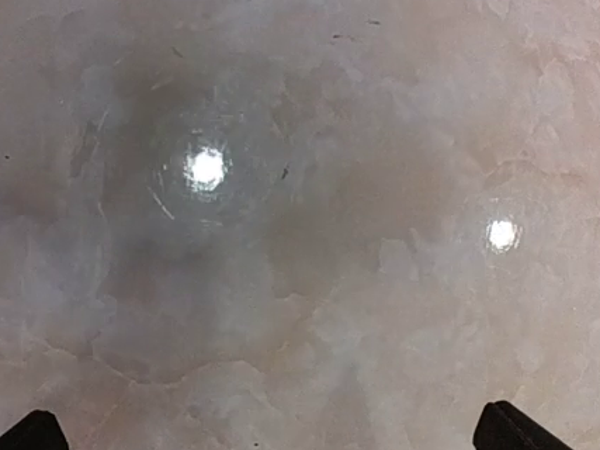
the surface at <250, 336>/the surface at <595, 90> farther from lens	the surface at <595, 90>
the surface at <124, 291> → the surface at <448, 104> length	5.8 inches
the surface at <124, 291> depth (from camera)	6.6 inches
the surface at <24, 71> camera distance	6.3 inches
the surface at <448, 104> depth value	7.7 inches
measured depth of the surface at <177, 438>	6.7 inches
